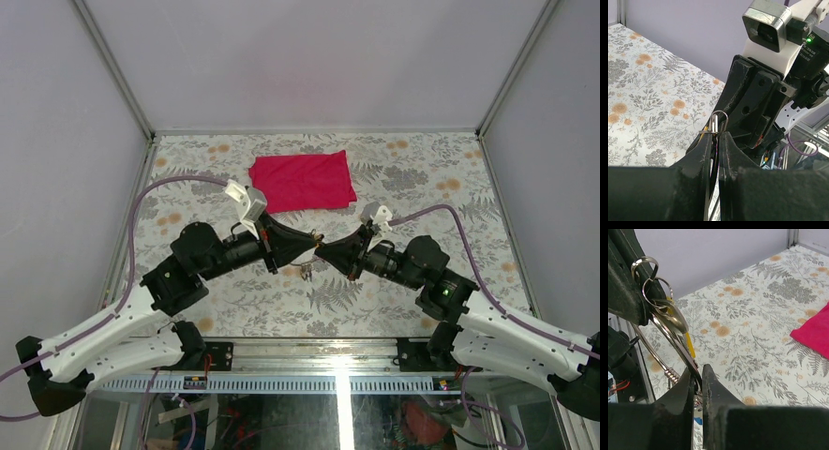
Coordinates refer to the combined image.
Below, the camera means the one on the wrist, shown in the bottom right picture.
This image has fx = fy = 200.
<question>depth of the silver key at pixel x=674, y=320
Answer in inches.</question>
<answer>Its depth is about 4.2 inches.</answer>
<question>Along the viewing direction, how far away is pixel x=651, y=390, in inches?</question>
<answer>18.8 inches from the camera.</answer>
<question>please estimate depth for pixel x=780, y=229
Answer in inches.</question>
<answer>Approximately 32.6 inches.</answer>
<question>Find the depth of pixel x=696, y=312. Answer in inches.</question>
<answer>It's 25.5 inches away.</answer>
<question>From where the camera stands, is pixel x=719, y=384 or pixel x=613, y=386 closer?</question>
<answer>Pixel x=719, y=384 is the nearer one.</answer>
